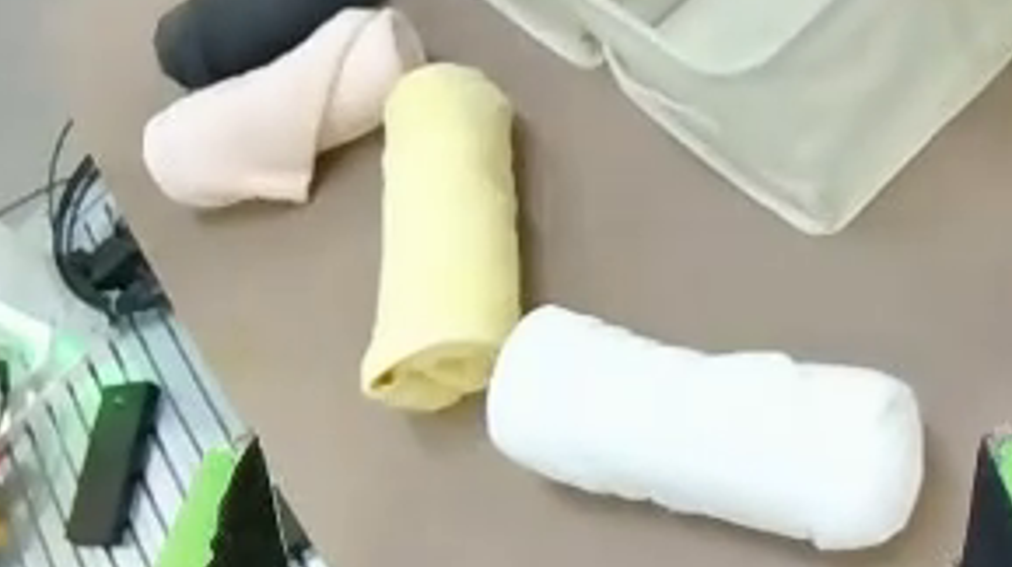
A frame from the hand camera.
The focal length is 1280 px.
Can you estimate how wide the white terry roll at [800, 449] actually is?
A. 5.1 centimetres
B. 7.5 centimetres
B

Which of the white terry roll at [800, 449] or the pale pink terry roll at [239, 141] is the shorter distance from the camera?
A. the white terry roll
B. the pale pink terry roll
A

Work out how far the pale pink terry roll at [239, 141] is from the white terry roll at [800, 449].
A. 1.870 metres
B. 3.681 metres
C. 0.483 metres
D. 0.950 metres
C

